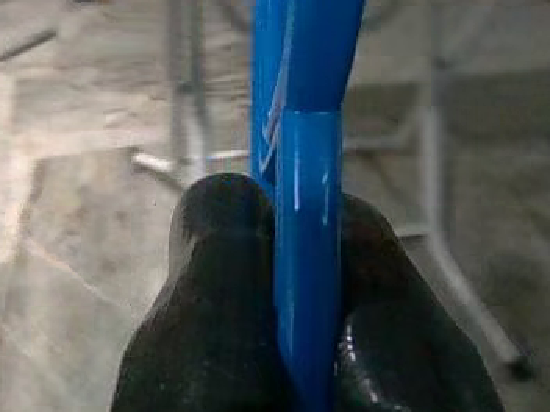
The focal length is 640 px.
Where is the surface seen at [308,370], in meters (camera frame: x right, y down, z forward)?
(0.003, 0.016, 0.062)

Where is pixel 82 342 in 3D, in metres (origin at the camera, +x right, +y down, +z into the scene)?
(-0.296, 0.210, 0.962)

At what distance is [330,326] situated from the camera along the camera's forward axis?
6.2 cm

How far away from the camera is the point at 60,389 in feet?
2.972

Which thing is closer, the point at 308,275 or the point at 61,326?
the point at 308,275

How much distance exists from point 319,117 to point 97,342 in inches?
38.05

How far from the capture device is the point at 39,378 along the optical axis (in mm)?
917

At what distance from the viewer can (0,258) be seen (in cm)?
107.7

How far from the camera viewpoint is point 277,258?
64 mm

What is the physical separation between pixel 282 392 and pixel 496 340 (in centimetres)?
94.3

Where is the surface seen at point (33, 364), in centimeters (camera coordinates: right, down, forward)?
(-36.1, 23.7, 93.3)

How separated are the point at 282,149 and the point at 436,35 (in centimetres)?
86.2

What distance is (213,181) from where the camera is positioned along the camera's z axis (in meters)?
0.087

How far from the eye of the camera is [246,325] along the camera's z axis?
6.2cm

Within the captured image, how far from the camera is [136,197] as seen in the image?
47.07 inches

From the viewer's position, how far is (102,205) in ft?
3.869

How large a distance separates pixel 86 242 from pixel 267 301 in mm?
1098

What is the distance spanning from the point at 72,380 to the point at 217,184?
91.7 cm
